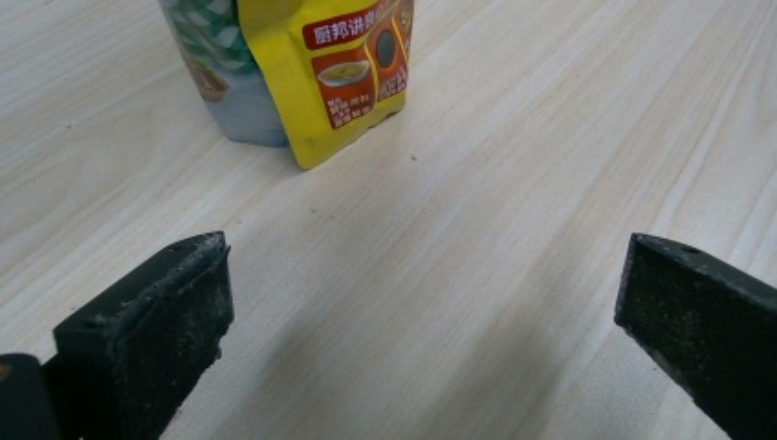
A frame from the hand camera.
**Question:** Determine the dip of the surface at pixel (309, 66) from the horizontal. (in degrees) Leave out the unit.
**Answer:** 81

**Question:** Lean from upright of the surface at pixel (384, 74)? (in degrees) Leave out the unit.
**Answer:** 5

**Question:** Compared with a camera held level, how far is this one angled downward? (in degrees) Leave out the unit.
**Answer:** 63

